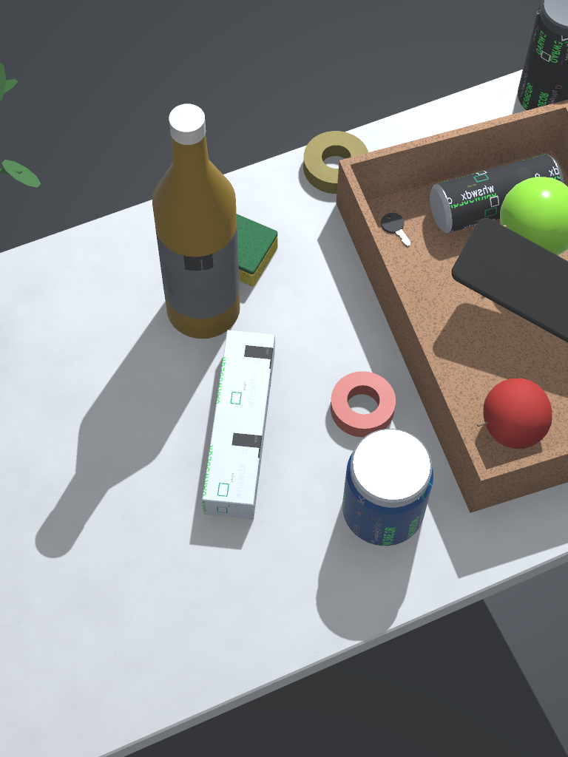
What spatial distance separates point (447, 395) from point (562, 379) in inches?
6.18

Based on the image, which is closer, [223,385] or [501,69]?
[223,385]

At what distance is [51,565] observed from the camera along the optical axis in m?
1.233

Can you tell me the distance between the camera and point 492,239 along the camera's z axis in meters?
1.317

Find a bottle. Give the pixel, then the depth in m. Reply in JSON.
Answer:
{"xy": [197, 233], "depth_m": 1.187}

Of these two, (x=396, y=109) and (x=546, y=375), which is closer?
(x=546, y=375)

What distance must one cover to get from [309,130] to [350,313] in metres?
1.080

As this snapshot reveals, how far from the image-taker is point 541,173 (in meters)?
1.386

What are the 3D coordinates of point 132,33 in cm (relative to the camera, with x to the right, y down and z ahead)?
(-28.5, -64.6, 248.4)

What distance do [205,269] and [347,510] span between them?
26.0 cm

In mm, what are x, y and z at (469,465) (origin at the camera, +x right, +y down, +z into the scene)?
(170, 80, 1219)

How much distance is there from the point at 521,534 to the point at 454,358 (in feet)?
0.640

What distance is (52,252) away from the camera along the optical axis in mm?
1400

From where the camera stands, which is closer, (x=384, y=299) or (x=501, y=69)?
(x=384, y=299)

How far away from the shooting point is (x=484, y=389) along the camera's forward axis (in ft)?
4.337

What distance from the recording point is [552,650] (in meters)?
1.926

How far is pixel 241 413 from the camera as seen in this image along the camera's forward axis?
1.270 metres

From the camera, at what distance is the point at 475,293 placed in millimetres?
1376
